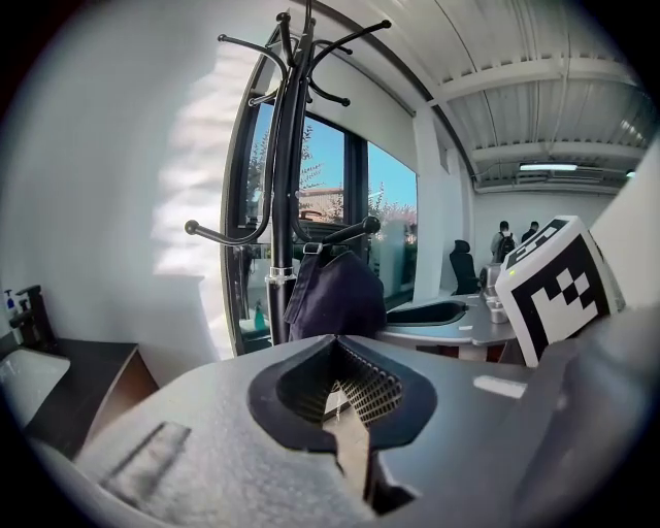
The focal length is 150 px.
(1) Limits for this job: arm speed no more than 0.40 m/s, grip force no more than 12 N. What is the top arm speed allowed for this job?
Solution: The top arm speed allowed is 0.40 m/s.
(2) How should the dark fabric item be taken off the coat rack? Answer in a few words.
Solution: Lift it gently off the hook.
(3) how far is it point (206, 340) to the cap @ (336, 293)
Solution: 46.0 centimeters
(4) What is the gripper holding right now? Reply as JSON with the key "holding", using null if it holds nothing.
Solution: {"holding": null}
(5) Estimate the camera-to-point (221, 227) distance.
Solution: 35.8 centimeters
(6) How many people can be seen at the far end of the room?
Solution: There are two people at the far end of the room.
